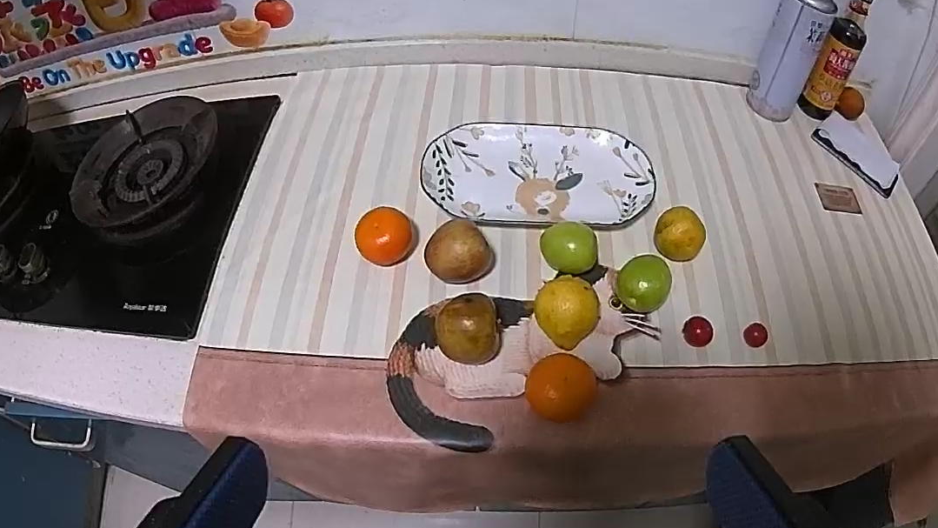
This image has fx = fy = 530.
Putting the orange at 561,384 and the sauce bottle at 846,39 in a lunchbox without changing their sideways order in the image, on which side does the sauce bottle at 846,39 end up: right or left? right
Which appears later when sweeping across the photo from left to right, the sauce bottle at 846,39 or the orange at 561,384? the sauce bottle
